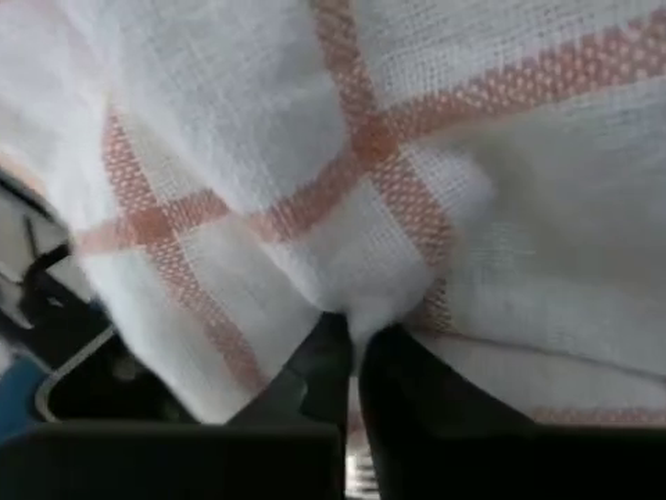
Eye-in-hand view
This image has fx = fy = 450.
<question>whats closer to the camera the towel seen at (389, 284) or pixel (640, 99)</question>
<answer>pixel (640, 99)</answer>
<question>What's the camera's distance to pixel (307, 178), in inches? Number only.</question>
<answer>3.6</answer>
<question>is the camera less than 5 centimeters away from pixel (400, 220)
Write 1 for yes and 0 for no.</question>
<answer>0</answer>
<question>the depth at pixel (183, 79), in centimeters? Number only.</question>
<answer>9.0</answer>
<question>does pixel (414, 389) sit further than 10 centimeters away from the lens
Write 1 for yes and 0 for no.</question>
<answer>0</answer>
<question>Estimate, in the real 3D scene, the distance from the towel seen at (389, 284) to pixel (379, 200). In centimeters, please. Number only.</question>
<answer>1.8</answer>
